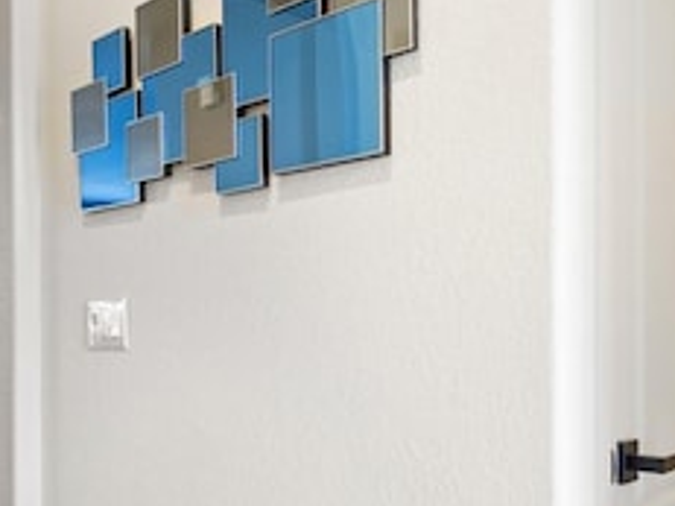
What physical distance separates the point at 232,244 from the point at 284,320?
227mm

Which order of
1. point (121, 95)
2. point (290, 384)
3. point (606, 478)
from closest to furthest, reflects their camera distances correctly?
1. point (606, 478)
2. point (290, 384)
3. point (121, 95)

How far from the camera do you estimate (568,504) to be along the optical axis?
118 cm

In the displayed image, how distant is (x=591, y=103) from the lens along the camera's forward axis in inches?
49.3

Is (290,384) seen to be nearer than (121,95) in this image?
Yes

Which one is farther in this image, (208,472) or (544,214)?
(208,472)

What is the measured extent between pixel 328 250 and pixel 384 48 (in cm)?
37

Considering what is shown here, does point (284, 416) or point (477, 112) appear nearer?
point (477, 112)

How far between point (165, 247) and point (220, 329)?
279 millimetres

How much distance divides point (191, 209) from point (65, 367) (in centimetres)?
67

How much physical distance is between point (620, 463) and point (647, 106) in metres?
0.60

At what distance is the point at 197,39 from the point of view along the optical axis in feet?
5.89

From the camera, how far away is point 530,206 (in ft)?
4.08

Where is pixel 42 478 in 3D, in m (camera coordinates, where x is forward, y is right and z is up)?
(2.18, -0.85, -0.65)

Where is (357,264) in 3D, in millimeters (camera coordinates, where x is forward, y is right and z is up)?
(1472, 33, -27)

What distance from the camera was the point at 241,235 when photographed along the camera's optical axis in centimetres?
169

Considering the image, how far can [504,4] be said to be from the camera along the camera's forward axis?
4.26 ft

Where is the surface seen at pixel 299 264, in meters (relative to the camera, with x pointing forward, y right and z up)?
(1.57, -0.08, -0.03)

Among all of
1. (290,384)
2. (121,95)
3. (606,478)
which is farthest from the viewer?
(121,95)

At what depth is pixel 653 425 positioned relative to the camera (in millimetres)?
1409

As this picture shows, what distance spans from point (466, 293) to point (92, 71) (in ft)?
4.22

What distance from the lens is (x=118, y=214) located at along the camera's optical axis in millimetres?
2002

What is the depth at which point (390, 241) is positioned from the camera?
4.68 ft
